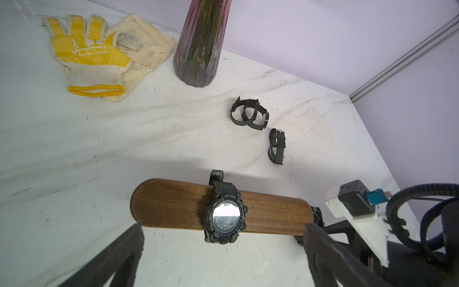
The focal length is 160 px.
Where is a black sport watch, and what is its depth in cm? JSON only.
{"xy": [225, 211], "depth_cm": 18.4}
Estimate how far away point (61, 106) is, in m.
0.260
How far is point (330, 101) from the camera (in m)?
0.654
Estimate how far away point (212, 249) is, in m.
0.252
